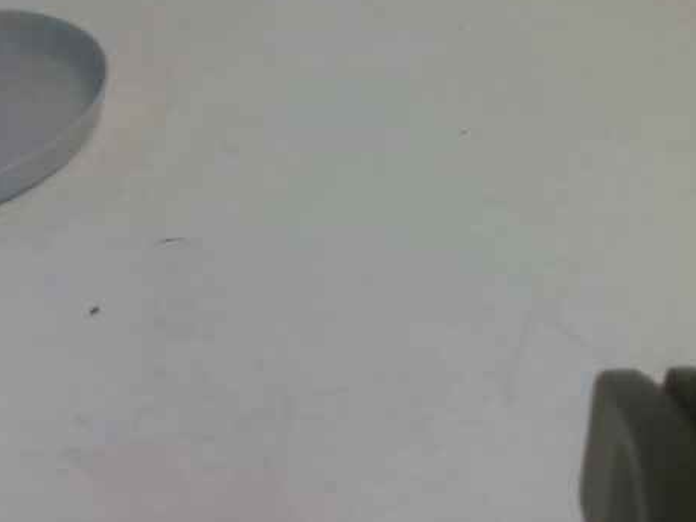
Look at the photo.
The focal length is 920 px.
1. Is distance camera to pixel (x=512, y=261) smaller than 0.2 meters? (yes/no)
no
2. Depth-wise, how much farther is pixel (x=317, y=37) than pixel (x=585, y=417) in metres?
0.219 meters
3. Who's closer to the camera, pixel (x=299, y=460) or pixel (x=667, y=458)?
pixel (x=667, y=458)
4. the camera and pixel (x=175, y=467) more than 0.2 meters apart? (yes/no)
yes
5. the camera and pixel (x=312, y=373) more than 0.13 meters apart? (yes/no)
yes
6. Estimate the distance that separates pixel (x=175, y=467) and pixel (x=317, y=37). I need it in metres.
0.303 meters
